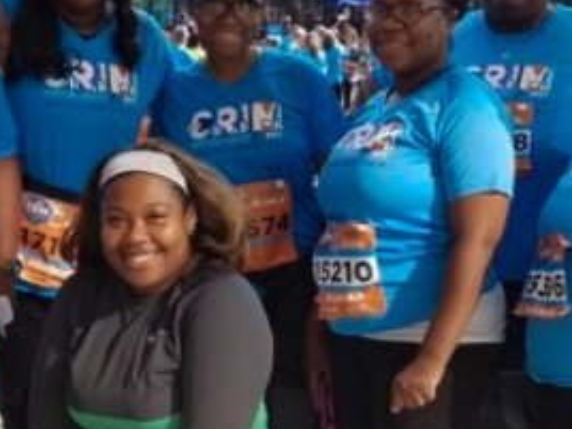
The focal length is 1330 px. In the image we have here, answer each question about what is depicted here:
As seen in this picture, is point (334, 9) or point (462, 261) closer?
point (462, 261)

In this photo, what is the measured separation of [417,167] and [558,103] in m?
0.65

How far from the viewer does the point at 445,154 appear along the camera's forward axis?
117 inches

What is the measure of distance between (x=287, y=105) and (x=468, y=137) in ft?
2.46

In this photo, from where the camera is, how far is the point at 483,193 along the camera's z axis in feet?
9.57

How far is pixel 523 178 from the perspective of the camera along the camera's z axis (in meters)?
3.47

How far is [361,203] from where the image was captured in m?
2.99

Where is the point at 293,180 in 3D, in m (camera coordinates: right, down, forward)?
(0.02, -0.09, 3.56)

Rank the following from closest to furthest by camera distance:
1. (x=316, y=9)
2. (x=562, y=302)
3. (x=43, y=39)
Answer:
(x=562, y=302) → (x=43, y=39) → (x=316, y=9)

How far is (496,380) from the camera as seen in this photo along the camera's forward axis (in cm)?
355

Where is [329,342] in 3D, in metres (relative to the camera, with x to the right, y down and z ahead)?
(0.10, 0.31, 3.23)

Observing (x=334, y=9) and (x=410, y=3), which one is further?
(x=334, y=9)

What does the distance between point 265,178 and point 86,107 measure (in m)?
0.50

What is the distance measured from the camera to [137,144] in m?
3.27

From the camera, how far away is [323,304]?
10.0 ft

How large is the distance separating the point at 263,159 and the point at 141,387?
2.90ft

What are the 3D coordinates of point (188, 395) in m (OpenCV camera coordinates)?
(-0.21, 0.39, 2.80)

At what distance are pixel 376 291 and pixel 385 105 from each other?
1.54 feet

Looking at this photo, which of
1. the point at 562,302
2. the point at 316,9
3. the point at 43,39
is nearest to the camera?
the point at 562,302

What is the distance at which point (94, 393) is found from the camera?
2.87 meters

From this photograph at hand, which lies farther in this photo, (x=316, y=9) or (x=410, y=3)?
(x=316, y=9)

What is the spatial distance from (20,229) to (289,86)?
812mm

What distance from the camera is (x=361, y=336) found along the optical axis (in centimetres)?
305
